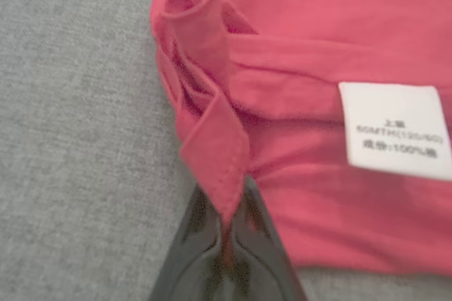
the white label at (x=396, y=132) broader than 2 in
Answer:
nope
